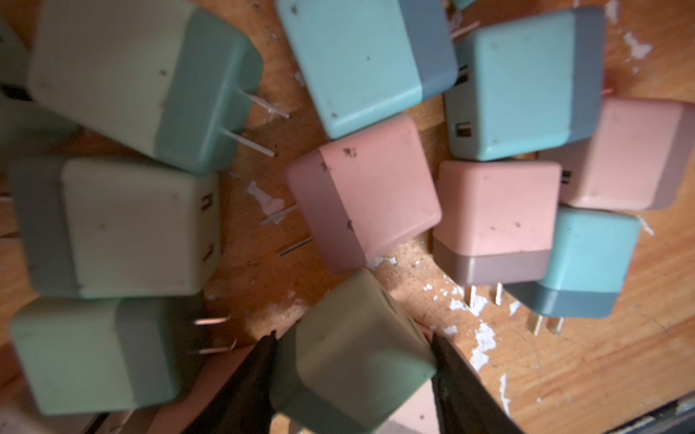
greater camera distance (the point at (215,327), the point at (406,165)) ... point at (215,327)
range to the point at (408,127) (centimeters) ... 7.9
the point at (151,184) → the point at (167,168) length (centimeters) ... 0.6
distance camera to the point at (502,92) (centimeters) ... 8.0
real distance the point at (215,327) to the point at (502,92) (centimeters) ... 14.5
